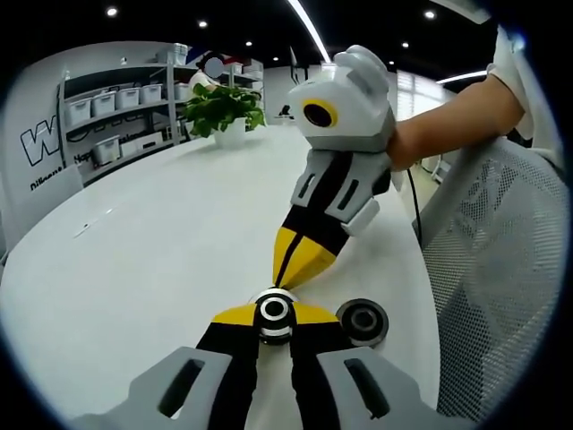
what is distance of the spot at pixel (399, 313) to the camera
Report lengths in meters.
roughly 0.126 m
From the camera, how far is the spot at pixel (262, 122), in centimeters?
roughly 71.3 cm
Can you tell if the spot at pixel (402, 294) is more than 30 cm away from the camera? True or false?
false
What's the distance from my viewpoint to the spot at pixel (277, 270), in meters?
roughly 0.146 m
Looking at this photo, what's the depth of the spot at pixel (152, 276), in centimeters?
roughly 16.5 cm
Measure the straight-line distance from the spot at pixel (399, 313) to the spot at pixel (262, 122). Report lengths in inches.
roughly 30.8 in
